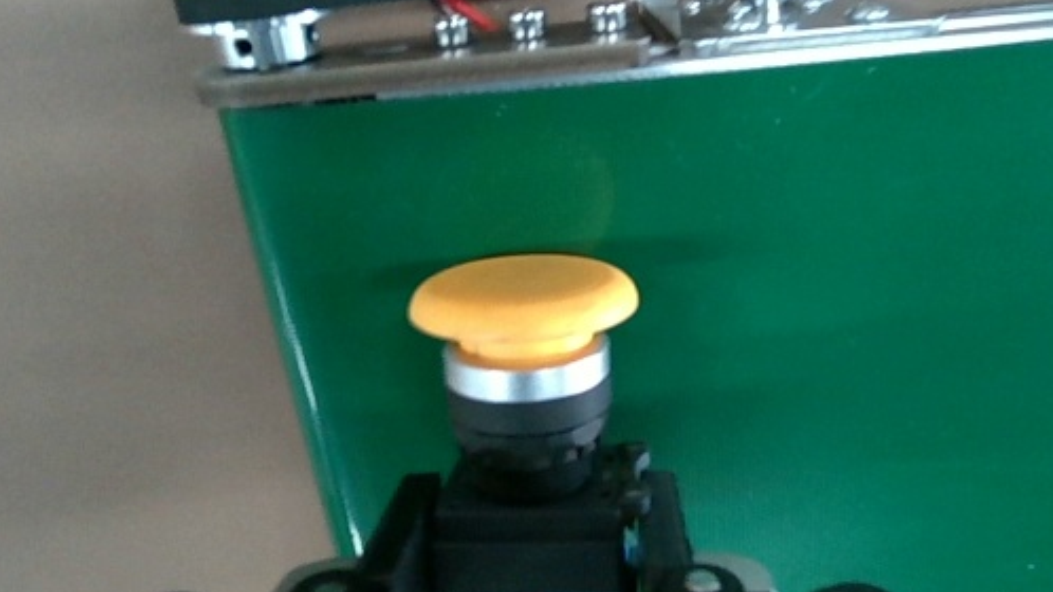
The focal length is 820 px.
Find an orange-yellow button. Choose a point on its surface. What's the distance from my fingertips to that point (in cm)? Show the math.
Where the fingertips would meet: pixel (538, 519), depth ≈ 16.4 cm
Orange-yellow button: pixel (525, 311), depth ≈ 13.1 cm
Forward = object depth - fingertip depth = 13.1 - 16.4 = -3.3 cm
Right of the fingertips ≈ 0.0 cm
Down from the fingertips ≈ -4.6 cm
Distance = √(forward² + right² + down²) = √((-3.3)² + 0.0² + (-4.6)²) = 5.7 cm
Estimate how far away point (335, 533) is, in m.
0.18
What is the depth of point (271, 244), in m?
0.15
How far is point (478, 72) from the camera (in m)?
0.14
